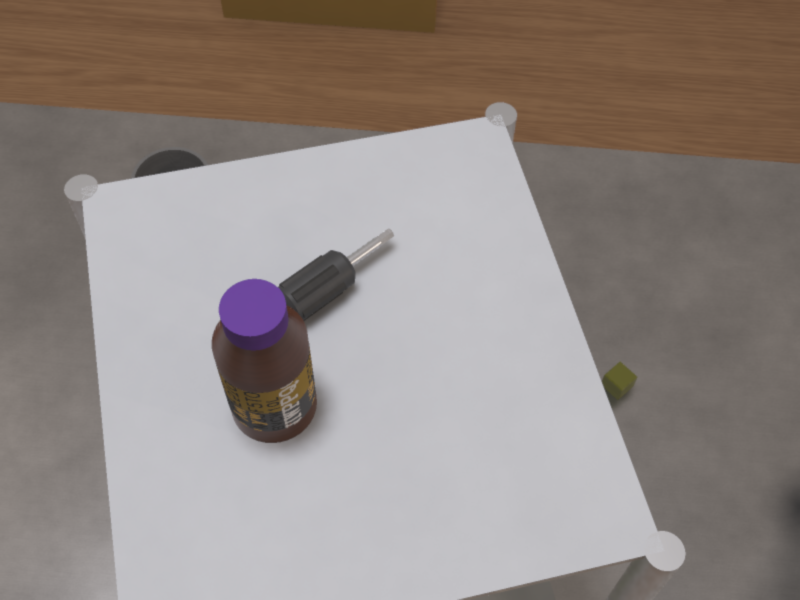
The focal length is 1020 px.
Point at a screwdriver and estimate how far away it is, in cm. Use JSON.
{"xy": [326, 277], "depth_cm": 55.2}
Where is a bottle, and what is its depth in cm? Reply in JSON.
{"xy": [264, 362], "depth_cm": 46.2}
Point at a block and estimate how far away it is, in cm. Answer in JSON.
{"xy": [619, 380], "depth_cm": 83.9}
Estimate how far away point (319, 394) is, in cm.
54.2
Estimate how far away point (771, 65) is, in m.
2.22
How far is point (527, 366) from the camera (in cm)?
55.2
